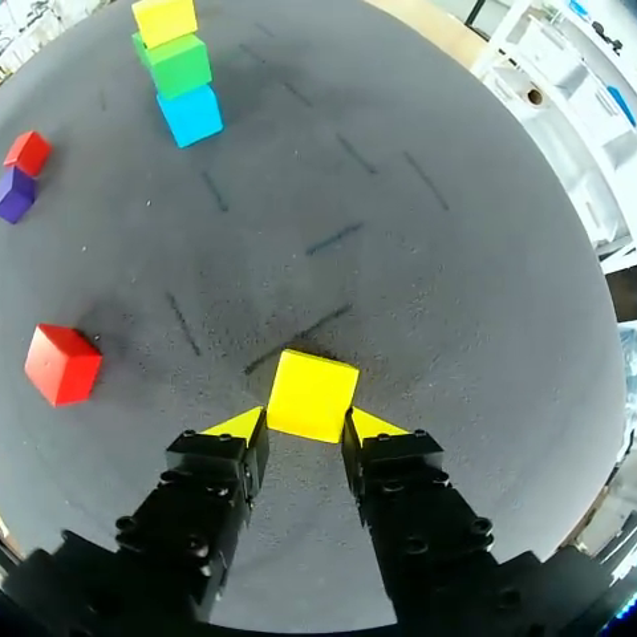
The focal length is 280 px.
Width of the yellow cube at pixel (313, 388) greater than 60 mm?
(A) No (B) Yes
(A) No
